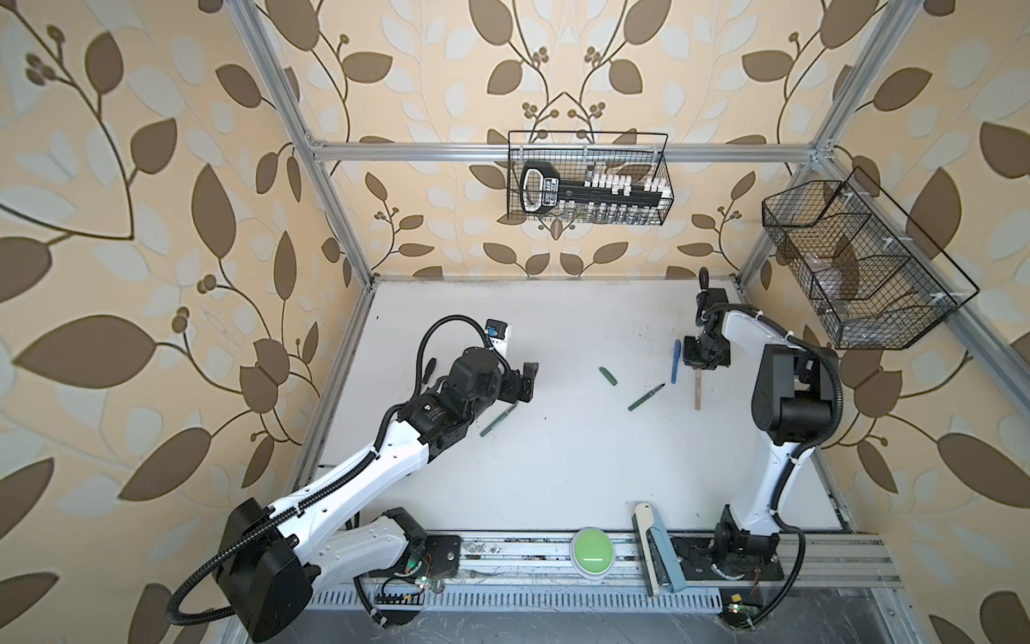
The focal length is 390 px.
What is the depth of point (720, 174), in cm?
99.3
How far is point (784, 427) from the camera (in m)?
0.545
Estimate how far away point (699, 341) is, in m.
0.858
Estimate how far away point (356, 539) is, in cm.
56.3
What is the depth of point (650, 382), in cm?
99.6
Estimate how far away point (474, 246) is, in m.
1.169
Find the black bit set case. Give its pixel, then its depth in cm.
(596, 197), 84.6 cm
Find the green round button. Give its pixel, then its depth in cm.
(592, 555), 73.3 cm
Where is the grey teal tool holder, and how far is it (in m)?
(660, 566), 0.721 m
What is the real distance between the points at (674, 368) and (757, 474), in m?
0.422
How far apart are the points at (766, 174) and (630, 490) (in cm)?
83.4
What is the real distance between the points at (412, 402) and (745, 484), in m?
0.546
